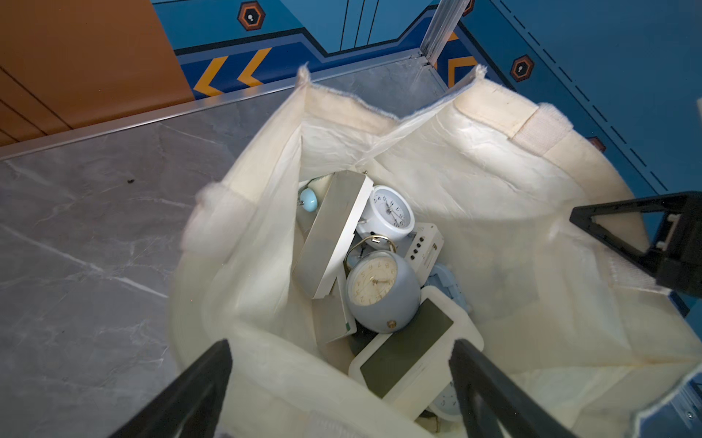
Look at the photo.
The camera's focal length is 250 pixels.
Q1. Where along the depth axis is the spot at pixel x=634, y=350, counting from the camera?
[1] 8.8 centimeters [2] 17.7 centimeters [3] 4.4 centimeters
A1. [2]

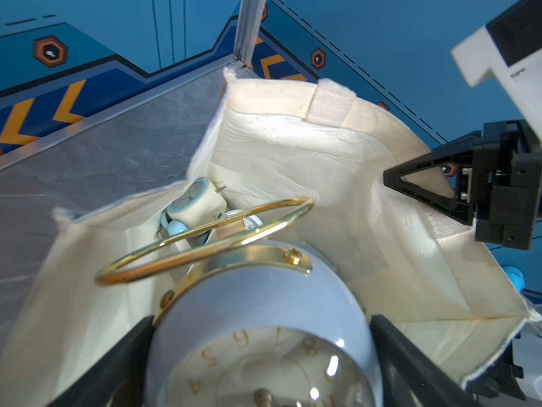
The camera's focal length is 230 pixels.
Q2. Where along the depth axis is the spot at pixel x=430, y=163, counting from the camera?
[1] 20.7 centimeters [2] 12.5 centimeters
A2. [1]

